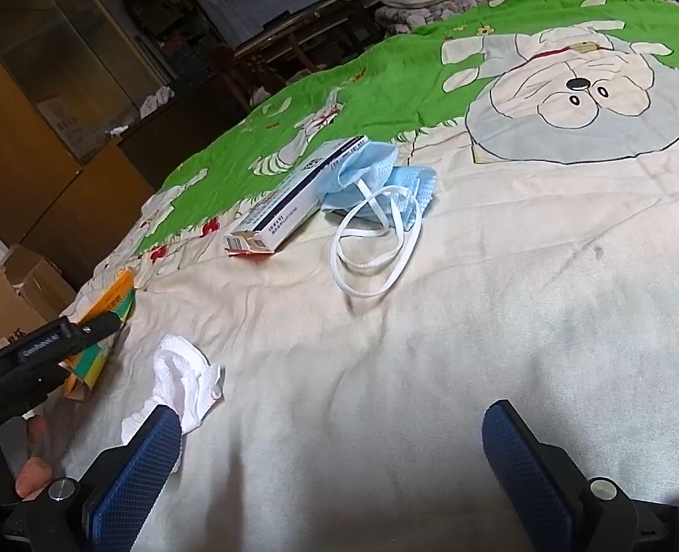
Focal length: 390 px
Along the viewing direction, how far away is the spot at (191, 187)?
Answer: 51.3 centimeters
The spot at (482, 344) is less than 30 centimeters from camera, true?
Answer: Yes
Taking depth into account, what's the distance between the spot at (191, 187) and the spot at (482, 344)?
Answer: 48.8 centimeters
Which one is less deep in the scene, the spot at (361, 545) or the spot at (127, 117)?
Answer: The spot at (361, 545)
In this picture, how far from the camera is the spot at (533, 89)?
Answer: 23.7 centimeters
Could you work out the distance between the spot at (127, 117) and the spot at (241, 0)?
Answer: 269.5 centimeters
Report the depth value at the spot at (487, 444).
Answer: 9.6 centimeters
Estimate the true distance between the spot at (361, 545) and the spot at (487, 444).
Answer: 4.8 centimeters
